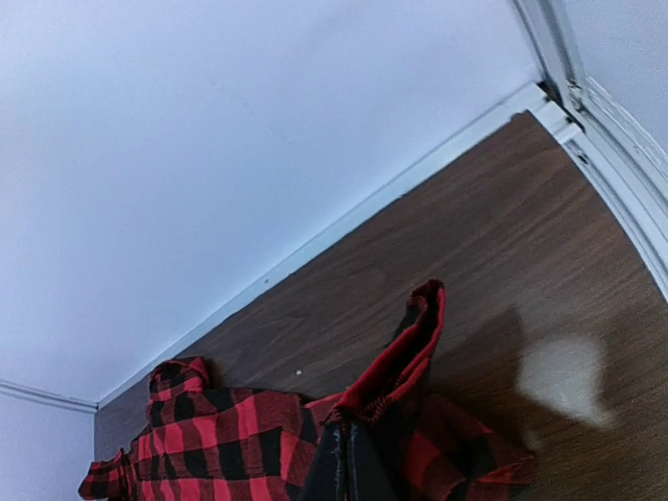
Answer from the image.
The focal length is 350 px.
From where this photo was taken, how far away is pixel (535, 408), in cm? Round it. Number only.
16

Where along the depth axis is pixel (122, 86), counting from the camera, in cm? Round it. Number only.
19

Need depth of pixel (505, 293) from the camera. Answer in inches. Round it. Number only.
8

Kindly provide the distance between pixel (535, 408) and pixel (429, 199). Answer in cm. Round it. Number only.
17

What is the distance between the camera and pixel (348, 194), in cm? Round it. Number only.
32

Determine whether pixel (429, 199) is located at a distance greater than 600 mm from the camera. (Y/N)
N

